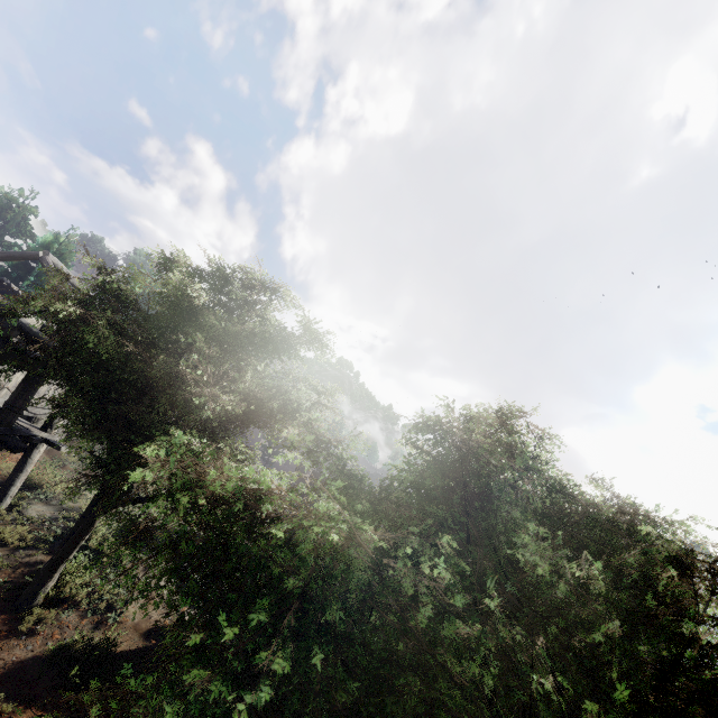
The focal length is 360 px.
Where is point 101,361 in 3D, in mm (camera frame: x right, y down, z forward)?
(-5258, 57, 7332)

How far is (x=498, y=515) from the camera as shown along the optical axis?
390cm

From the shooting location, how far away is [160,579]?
3.65 meters

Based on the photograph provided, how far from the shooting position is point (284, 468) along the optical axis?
44781 millimetres

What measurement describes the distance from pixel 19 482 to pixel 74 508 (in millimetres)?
1845

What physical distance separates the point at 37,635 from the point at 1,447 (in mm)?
4285

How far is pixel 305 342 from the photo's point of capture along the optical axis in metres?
9.46

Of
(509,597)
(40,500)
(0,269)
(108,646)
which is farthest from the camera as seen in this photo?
(0,269)

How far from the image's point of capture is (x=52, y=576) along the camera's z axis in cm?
841

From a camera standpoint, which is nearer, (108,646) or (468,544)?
(468,544)

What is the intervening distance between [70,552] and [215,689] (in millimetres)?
9866

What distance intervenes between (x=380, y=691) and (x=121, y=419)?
23.1ft

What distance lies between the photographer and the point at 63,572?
9297mm

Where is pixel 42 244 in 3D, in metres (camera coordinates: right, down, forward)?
(-21.92, -7.95, 24.83)

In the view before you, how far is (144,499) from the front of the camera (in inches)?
340

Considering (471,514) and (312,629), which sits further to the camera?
(471,514)

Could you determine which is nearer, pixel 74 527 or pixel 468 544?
pixel 468 544

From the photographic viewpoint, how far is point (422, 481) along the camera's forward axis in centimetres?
387

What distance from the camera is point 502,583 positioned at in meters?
3.54

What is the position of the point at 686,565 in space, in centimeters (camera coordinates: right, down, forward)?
(338, 214, 371)

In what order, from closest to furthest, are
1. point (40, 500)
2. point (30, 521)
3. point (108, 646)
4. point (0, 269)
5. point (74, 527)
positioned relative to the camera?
point (108, 646), point (74, 527), point (30, 521), point (40, 500), point (0, 269)

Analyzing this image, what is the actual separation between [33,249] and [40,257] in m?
10.3

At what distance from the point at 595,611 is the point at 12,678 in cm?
1012
